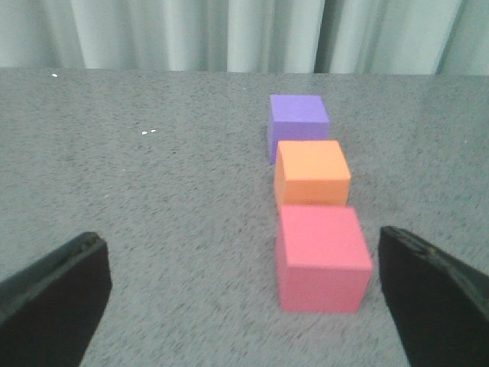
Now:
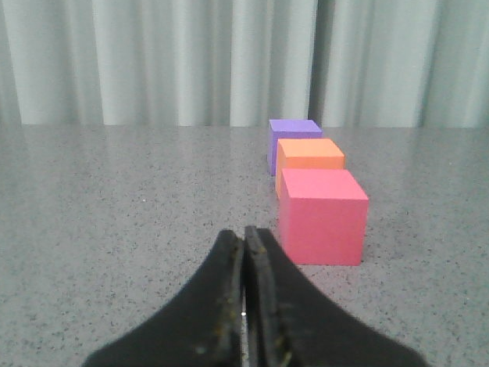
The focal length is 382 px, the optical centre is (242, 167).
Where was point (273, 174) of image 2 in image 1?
[272, 164]
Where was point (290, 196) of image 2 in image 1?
[289, 262]
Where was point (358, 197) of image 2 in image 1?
[361, 264]
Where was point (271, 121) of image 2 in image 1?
[273, 97]
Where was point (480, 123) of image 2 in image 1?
out of view
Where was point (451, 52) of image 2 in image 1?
out of view
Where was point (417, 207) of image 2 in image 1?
[423, 219]
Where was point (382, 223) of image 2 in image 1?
hidden
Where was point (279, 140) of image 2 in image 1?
[279, 143]
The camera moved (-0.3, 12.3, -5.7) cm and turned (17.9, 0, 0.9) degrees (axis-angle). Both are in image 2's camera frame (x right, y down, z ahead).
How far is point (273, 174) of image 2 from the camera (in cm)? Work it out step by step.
Same point in image 1: (272, 164)
Lens distortion: small
Without the rotation = (272, 164) rotated by (-17.9, 0, -0.9) degrees = (274, 287)
Disparity in y = 287 - 174 = 113 px
Pixels from centre = 287 - 167 = 120 px
Depth = (focal length · move down - pixels from centre · move ahead) / disparity = (382 · 12.3 - 120 · (-5.7)) / 113 = (4698.6 - (-684)) / 113 = 5382.6 / 113 = 47.6 cm
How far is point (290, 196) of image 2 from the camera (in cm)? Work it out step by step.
Same point in image 1: (289, 262)
Lens distortion: small
Without the rotation = (289, 262) rotated by (-17.9, 0, -0.9) degrees = (298, 404)
Disparity in y = 404 - 196 = 208 px
Pixels from centre = 404 - 167 = 237 px
Depth = (focal length · move down - pixels from centre · move ahead) / disparity = (382 · 12.3 - 237 · (-5.7)) / 208 = (4698.6 - (-1350.9)) / 208 = 6049.5 / 208 = 29.1 cm
